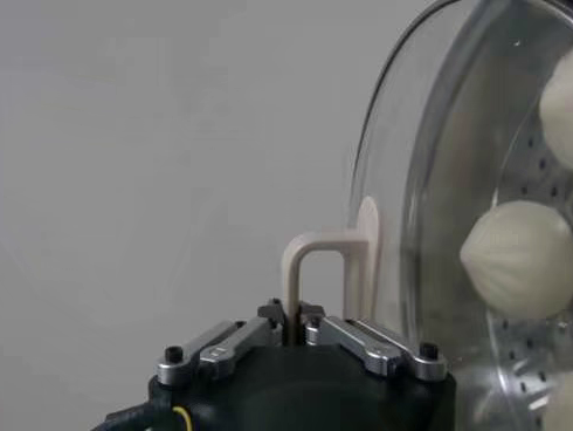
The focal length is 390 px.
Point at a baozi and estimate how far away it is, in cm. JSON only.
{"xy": [523, 257], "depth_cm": 22.9}
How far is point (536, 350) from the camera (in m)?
0.261
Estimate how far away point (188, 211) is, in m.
0.547
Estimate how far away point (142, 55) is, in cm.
53.8
